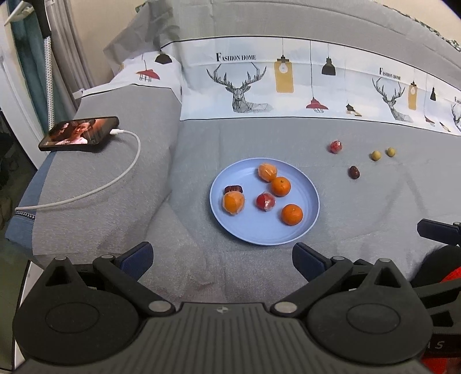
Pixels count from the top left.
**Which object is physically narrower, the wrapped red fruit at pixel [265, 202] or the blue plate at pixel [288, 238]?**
the wrapped red fruit

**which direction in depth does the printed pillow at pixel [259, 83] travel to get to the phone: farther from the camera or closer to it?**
closer

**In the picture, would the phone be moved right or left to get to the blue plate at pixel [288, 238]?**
right

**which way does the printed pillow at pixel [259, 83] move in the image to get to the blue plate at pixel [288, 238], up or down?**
down

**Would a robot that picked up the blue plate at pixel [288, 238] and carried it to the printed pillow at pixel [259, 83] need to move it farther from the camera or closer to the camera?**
farther

